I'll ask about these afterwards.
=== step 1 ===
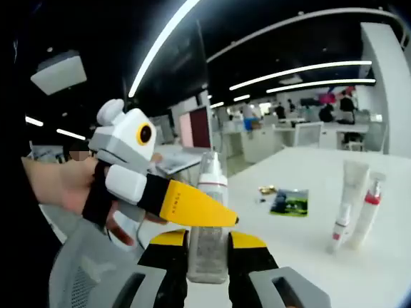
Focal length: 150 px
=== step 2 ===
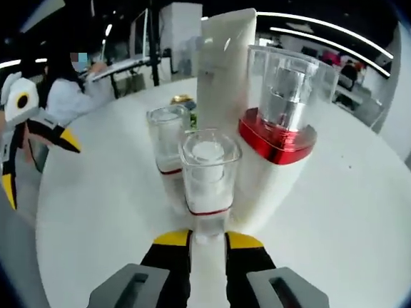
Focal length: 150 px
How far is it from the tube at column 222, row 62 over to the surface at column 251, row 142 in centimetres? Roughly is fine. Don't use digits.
Five centimetres
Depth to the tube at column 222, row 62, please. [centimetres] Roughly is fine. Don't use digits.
Eight centimetres
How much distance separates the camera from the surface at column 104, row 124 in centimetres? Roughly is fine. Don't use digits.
Thirty-five centimetres
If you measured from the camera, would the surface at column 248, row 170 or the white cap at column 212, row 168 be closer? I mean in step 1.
The white cap at column 212, row 168
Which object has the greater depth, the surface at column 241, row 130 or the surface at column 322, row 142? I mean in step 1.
The surface at column 241, row 130
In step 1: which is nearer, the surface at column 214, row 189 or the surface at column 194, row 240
The surface at column 194, row 240
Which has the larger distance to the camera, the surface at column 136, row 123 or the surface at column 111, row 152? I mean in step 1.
The surface at column 136, row 123
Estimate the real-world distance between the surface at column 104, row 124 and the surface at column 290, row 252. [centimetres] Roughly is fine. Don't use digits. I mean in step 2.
Forty-eight centimetres
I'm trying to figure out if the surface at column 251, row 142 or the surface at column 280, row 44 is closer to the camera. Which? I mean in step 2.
The surface at column 251, row 142
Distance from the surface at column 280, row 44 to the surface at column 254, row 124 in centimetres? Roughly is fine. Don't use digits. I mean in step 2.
Five hundred eight centimetres
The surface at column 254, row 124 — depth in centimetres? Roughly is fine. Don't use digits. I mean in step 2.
Seven centimetres
